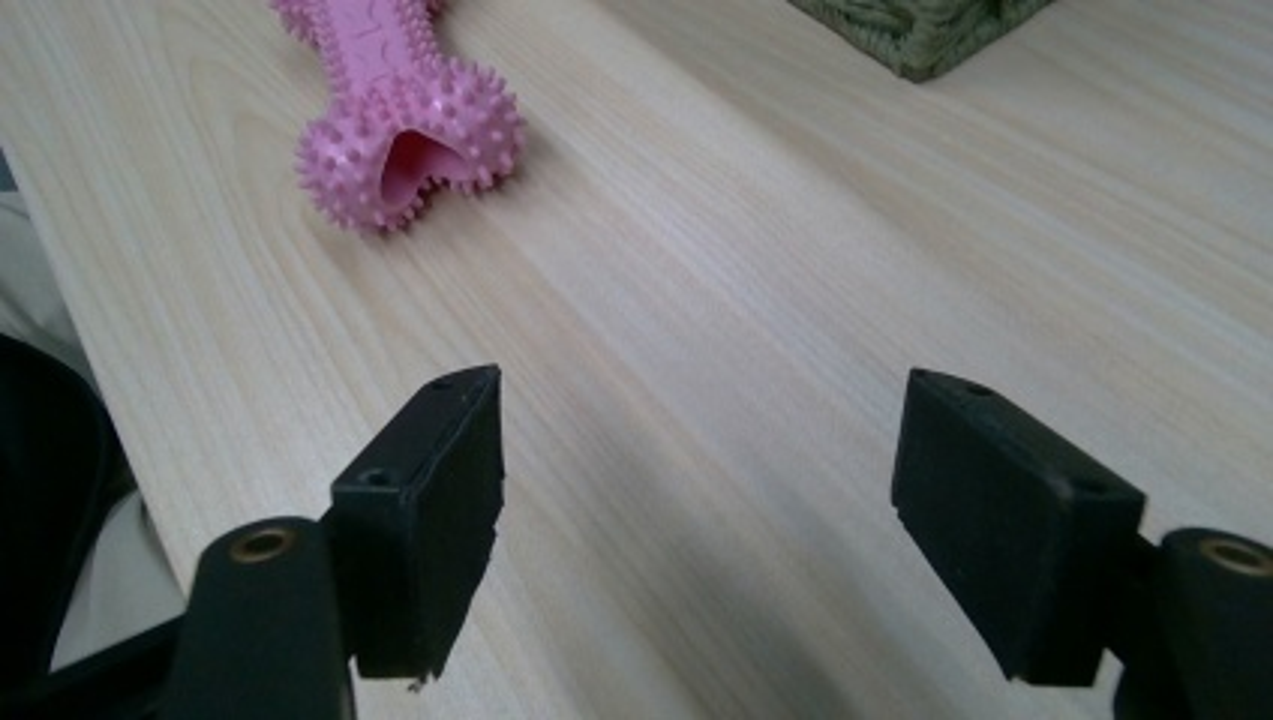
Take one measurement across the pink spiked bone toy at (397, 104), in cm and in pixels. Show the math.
Physical size ≈ 4.6 cm
Opposite edges: (320, 117), (504, 88)
Size in the image = √((504 − 320)² + (117 − 88)²) = 186 px
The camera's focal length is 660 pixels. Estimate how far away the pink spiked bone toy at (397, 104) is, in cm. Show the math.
Distance = focal length × physical size / size in the image = 660 × 4.6 / 186 = 16.3 cm
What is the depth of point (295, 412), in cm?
15.8
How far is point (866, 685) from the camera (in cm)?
11.7
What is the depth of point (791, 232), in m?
0.163
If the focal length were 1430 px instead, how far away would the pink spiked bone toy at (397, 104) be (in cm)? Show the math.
Distance = focal length × physical size / size in the image = 1430 × 4.6 / 186 = 35.4 cm
